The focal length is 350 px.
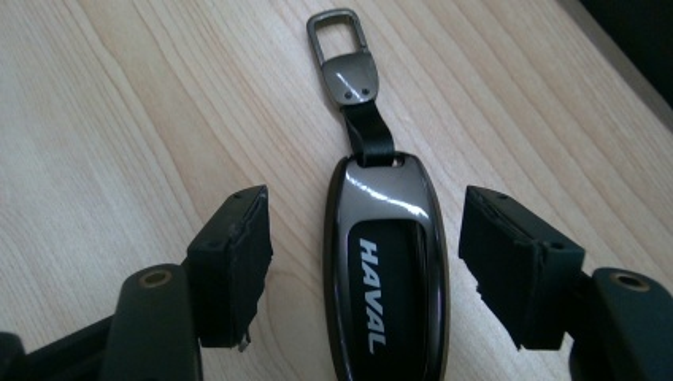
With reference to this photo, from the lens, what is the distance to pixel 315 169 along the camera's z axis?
132 millimetres

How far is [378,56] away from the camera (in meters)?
0.14

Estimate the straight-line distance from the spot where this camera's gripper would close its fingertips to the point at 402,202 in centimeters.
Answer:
1.4

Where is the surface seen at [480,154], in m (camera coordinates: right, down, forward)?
(0.057, -0.014, 0.135)

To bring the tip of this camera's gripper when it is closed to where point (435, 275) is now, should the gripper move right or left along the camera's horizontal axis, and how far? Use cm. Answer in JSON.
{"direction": "right", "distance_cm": 2.4}

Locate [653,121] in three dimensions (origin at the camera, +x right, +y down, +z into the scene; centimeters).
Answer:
(12.8, -2.8, 13.8)

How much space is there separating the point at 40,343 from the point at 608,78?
0.785 feet

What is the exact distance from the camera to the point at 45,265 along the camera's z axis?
12.5 centimetres

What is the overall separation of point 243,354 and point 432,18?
0.15 metres

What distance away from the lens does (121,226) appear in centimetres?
12.7

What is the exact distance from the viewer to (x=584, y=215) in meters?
0.13

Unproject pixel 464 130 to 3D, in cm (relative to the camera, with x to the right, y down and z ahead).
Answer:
(5.1, -2.4, 13.6)

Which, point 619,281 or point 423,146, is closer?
point 619,281

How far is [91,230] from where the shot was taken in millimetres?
127

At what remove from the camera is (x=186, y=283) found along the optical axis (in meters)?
0.06

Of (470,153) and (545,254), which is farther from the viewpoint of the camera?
(470,153)

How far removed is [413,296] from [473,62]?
96mm

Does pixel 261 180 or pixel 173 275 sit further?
pixel 261 180

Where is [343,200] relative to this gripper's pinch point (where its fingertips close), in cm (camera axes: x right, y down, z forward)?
(-0.6, -0.5, 0.2)

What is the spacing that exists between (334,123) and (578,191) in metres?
0.10

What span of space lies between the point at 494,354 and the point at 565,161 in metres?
0.08

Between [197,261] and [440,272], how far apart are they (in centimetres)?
7.8

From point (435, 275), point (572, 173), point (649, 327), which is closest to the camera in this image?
point (649, 327)

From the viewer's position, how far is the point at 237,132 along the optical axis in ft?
0.44

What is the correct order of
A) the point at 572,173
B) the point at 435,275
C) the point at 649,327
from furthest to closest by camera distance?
the point at 572,173 > the point at 435,275 > the point at 649,327

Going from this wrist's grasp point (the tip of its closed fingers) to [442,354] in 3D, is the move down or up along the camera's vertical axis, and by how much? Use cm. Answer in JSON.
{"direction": "down", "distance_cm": 4.5}

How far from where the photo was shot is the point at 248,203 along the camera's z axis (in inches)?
3.29
